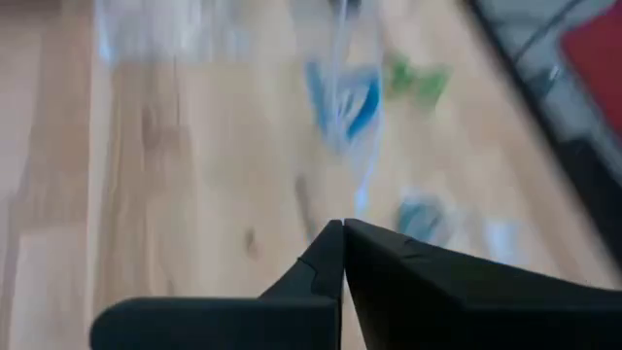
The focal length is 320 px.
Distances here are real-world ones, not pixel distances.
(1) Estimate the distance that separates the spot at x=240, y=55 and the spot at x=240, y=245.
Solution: Approximately 22.2cm.
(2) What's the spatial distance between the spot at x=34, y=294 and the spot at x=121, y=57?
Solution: Approximately 23.2cm.
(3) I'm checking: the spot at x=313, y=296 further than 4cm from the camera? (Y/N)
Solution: Y.
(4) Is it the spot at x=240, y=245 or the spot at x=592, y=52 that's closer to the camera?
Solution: The spot at x=240, y=245.
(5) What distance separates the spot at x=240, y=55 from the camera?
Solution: Approximately 36.8cm.
